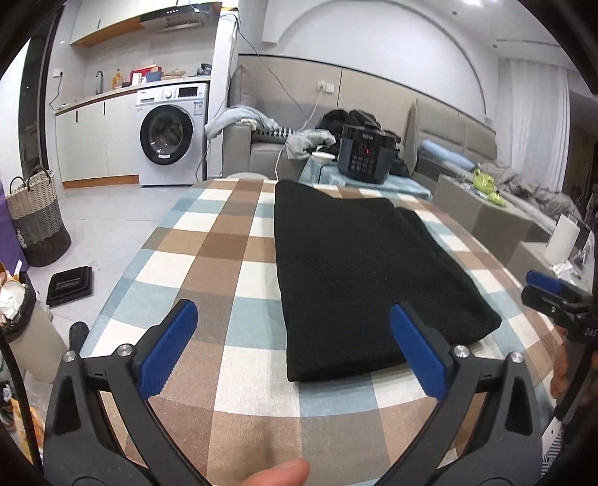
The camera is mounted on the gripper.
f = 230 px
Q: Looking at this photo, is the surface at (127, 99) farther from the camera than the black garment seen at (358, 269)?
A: Yes
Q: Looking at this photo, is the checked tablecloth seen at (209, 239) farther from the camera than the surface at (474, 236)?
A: No
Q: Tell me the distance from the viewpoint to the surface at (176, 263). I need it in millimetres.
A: About 271 millimetres
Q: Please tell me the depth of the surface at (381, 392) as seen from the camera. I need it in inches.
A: About 6.3 inches
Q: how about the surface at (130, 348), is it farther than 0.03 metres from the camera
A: Yes
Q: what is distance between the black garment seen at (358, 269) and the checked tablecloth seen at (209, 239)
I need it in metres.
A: About 0.215 metres
